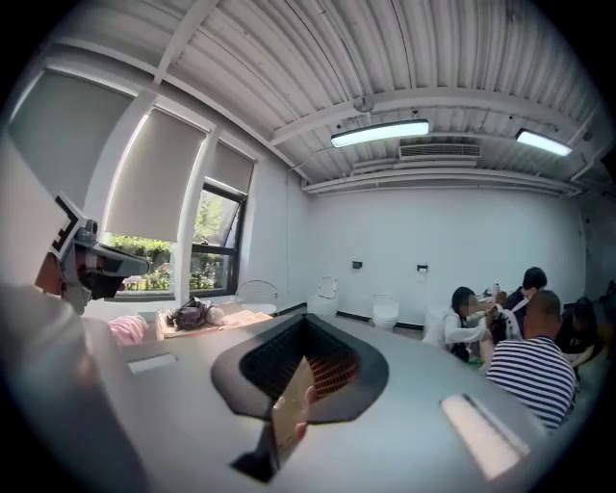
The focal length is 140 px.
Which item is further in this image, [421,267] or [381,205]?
[381,205]

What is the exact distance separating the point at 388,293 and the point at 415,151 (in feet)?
7.476

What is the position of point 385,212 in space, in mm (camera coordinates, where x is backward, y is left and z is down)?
(-2451, -1461, -541)

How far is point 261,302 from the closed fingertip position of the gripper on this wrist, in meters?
2.264

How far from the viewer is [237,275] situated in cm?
198.4

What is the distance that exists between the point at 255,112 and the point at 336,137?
3.715 feet

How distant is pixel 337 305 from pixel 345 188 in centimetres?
231.1

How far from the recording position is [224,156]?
168.7 centimetres

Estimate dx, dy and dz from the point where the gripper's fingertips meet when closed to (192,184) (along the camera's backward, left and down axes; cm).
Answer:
(-117.4, 124.0, -67.9)

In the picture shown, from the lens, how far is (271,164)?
7.248ft

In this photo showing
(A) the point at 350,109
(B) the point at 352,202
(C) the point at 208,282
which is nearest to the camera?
(A) the point at 350,109

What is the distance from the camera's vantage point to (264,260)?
84.30 inches

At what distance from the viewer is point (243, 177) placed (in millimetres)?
1995

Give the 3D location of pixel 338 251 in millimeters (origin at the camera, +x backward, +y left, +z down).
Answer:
(-2843, -640, 203)

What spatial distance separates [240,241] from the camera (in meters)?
2.038

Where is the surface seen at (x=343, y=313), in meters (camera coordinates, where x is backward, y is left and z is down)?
(-2.576, -0.710, 1.383)

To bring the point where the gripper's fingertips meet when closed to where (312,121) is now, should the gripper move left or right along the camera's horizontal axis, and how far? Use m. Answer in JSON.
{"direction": "right", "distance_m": 0.082}

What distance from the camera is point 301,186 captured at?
2.952 m

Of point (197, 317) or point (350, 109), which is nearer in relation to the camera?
point (197, 317)

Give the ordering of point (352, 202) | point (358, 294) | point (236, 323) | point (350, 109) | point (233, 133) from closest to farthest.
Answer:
point (236, 323)
point (350, 109)
point (233, 133)
point (358, 294)
point (352, 202)

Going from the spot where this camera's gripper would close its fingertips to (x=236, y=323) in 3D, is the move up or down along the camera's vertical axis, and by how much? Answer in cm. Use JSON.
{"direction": "down", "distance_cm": 44.4}

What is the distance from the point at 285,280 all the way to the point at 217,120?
8.669 feet

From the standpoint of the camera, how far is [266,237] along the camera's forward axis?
2.167 m

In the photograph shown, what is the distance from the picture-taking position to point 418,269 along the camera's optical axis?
2.030 metres

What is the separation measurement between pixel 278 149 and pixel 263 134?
0.353 m

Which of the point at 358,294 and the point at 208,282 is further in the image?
the point at 358,294

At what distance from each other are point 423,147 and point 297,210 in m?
2.374
